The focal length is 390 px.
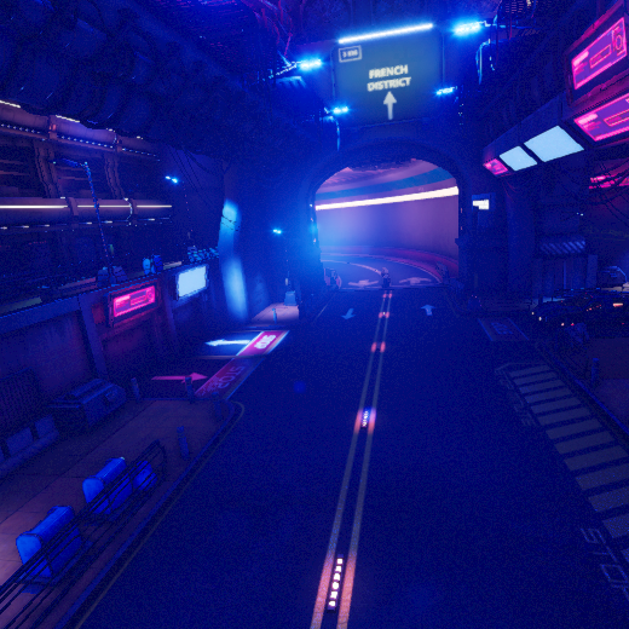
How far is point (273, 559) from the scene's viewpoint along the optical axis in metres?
8.61

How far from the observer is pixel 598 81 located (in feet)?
32.1

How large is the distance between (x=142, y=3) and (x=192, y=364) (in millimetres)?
15521

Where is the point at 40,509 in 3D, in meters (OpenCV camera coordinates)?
(-7.27, 5.20, 10.91)

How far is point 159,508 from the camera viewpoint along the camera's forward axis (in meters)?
10.4

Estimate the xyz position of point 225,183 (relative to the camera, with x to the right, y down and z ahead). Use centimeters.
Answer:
(-617, -928, 2753)

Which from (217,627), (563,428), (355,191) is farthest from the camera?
(355,191)

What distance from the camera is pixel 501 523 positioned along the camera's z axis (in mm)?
8698

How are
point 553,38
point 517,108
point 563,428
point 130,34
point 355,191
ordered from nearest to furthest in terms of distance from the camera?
point 130,34 < point 563,428 < point 553,38 < point 517,108 < point 355,191

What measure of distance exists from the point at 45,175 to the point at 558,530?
26.8 m

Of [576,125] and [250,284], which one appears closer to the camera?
[576,125]

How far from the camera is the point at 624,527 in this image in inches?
320

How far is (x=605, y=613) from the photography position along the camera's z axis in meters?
6.57

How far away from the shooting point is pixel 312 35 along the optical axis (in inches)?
1163

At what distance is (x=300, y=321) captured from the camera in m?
26.5

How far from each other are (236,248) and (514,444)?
66.4 feet

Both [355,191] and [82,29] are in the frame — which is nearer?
[82,29]

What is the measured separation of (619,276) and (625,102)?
21702 mm

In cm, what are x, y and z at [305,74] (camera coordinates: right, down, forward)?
(-58, -1756, 2805)

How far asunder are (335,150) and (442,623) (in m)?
28.5

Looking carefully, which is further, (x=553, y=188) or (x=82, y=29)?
(x=553, y=188)

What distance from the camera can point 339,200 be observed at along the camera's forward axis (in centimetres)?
6379

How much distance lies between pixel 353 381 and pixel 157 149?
24.4 m
